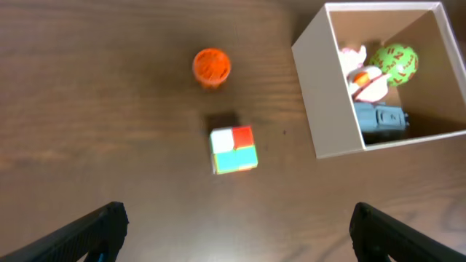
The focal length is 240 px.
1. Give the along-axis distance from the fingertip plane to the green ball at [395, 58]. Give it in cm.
about 29.2 cm
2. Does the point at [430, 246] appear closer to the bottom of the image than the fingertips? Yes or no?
yes
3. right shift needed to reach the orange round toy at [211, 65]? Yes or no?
no
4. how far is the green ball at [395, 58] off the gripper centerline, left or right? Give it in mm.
240 mm right
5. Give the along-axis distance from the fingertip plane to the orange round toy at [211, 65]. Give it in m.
about 0.267 m
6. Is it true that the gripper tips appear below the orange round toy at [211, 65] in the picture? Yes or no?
yes
